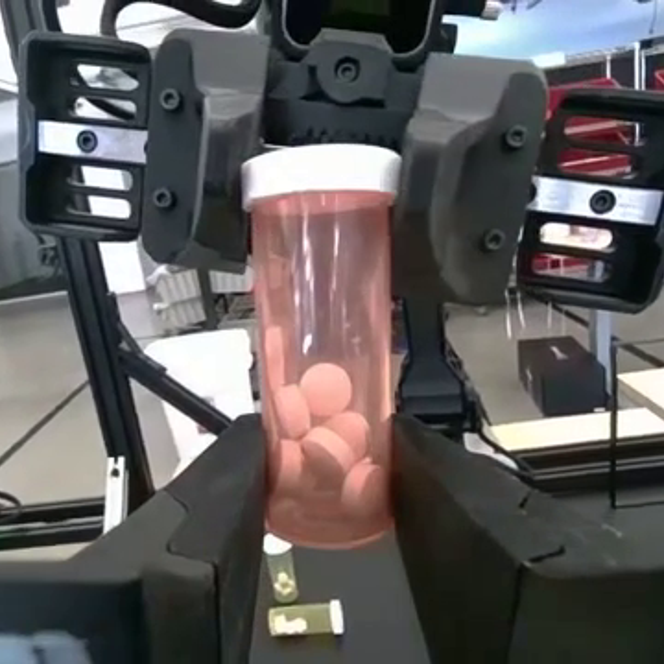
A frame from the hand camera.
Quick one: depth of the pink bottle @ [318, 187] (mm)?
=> Roughly 94 mm from the viewpoint.
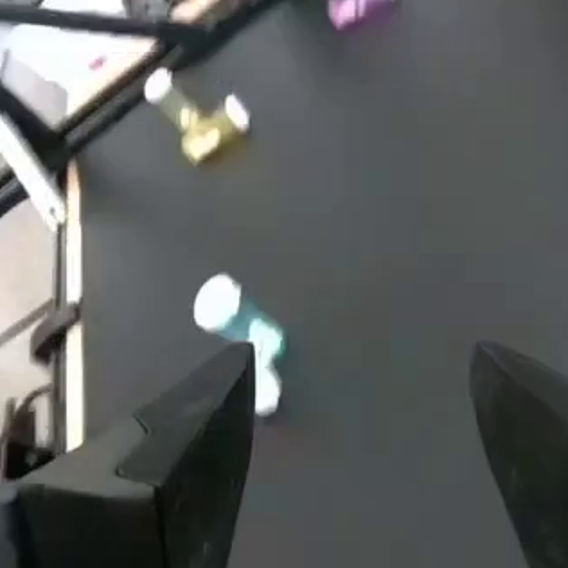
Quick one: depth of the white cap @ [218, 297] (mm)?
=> Roughly 332 mm from the viewpoint.
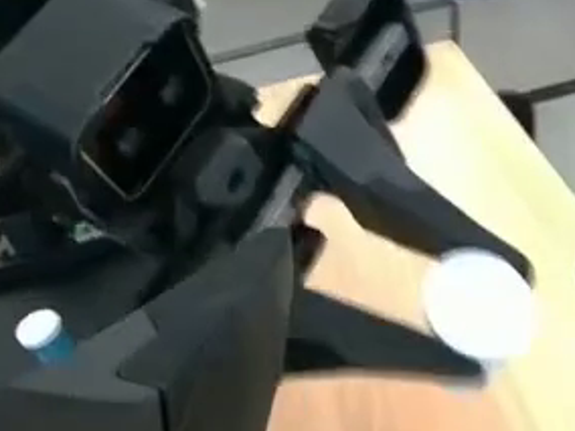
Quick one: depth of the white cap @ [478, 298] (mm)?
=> Roughly 168 mm from the viewpoint.
